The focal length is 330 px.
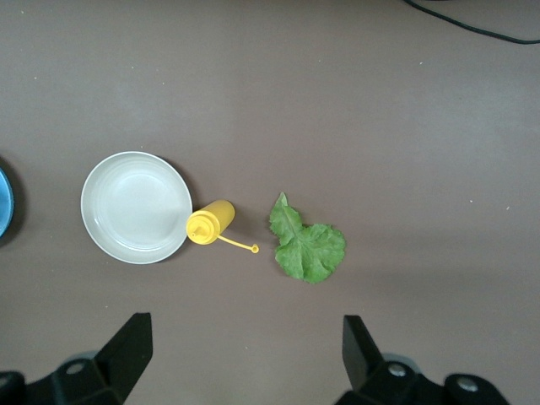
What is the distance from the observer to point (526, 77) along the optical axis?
53.0 centimetres

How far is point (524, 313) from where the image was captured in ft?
1.93

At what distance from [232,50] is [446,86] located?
1.185 ft

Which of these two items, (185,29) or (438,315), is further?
(438,315)

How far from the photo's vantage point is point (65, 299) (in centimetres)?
62.2

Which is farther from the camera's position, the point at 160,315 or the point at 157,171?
the point at 160,315

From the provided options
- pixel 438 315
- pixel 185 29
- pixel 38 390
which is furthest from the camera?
pixel 438 315

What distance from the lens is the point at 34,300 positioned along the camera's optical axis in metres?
0.63

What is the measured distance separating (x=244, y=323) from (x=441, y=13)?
0.63 meters

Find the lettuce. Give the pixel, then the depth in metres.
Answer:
(308, 245), 0.573 metres

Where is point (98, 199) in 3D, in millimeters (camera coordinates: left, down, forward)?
(309, -8, 577)

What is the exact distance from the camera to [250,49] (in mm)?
541

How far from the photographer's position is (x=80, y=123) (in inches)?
22.52

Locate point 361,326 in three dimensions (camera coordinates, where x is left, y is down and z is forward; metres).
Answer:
(-0.037, 0.051, 0.135)

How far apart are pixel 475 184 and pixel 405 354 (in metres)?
0.34

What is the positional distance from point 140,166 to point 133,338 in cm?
48.7

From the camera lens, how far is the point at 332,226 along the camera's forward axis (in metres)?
0.58

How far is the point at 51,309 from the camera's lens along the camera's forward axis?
2.055 feet
